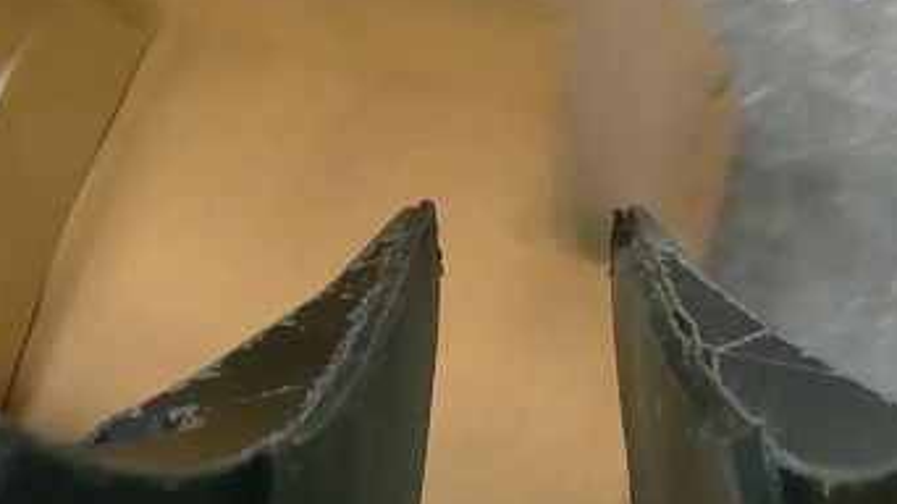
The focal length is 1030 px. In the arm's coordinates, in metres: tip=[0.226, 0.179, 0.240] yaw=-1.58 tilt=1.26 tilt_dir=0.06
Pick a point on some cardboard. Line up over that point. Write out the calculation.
Cardboard: pixel (263, 45)
Going straight down, the gripper lands at: (651, 394)
Offset right in the image ≈ -0.144 m
Offset up in the image ≈ 0.133 m
Image right, in the arm's axes = (cos(yaw), sin(yaw)) = (cos(-1.58), sin(-1.58)) = (-0.009, -1.000)
Image up, in the arm's axes = (-sin(yaw), cos(yaw)) = (1.000, -0.009)
Move = offset right * image right + offset up * image up = -0.144 * (-0.009, -1.000) + 0.133 * (1.000, -0.009) = (0.134, 0.143) m
Target = tip + move = (0.226, 0.179) + (0.134, 0.143) = (0.360, 0.322) m
Length of the move = sqrt(0.134^2 + 0.143^2) = 0.196 m
Lined up before moving (within 0.02 m)? 0.196 >= 0.02, so no
